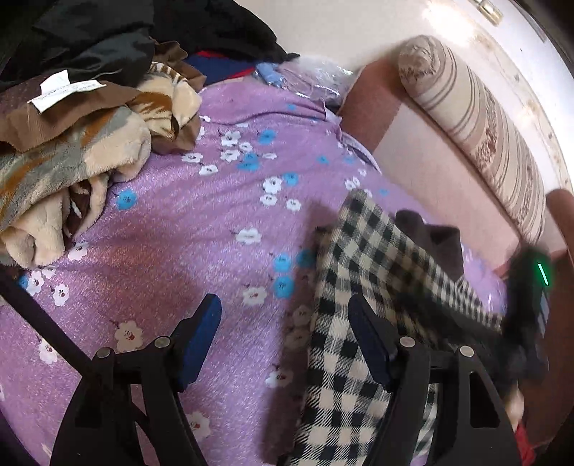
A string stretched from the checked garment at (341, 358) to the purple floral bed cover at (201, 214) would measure 17.8 cm.
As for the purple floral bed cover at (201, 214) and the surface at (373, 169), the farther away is the surface at (373, 169).
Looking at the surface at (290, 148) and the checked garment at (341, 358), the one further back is the surface at (290, 148).
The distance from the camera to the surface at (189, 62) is 27.6 cm.
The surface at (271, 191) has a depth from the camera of 25.4 cm.
